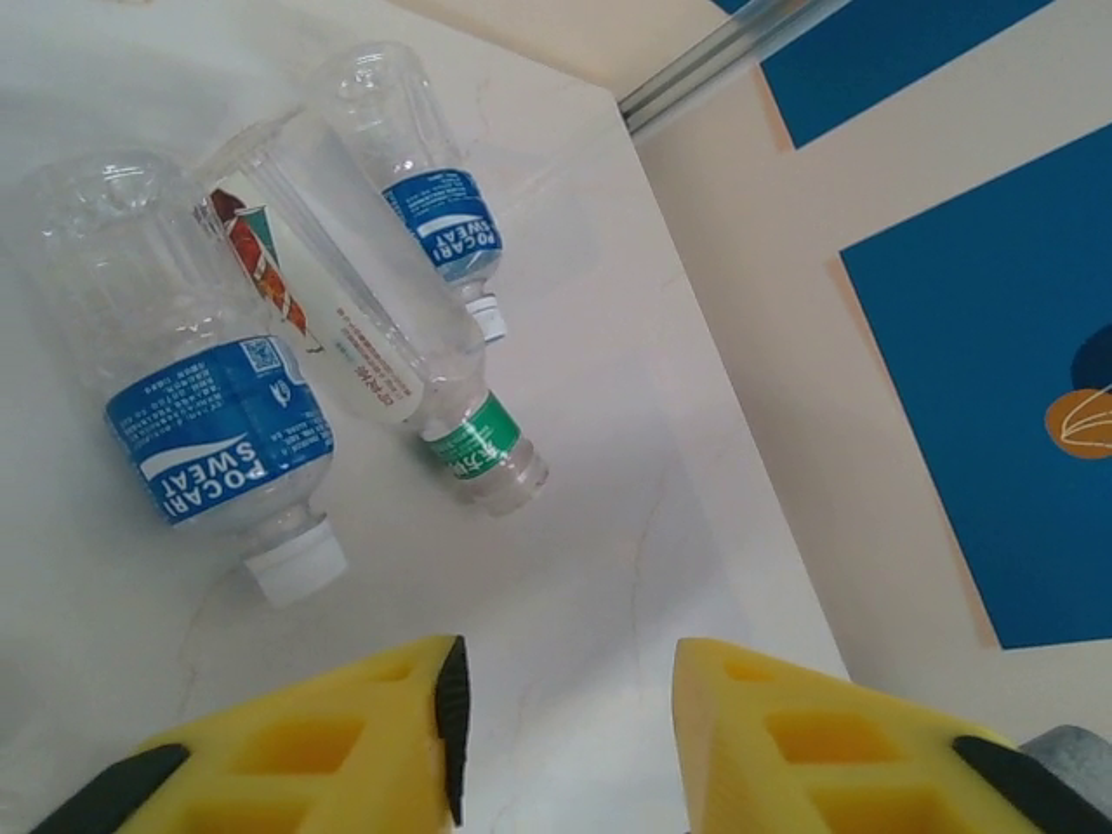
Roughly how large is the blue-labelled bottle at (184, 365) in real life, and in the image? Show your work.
True size ≈ 16.0 cm
Opposite edges: (74, 160), (307, 591)
Apparent size = √((307 - 74)² + (591 - 160)²) = 490 px
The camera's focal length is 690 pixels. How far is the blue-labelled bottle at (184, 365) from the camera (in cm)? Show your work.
Distance from the camera = focal length · true size / apparent size = 690 · 16.0 / 490 = 22.5 cm
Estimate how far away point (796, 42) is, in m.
0.664
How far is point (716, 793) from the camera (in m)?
0.068
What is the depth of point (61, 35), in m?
0.280
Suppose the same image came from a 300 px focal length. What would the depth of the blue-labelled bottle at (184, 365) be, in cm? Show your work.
Distance from the camera = focal length · true size / apparent size = 300 · 16.0 / 490 = 9.8 cm
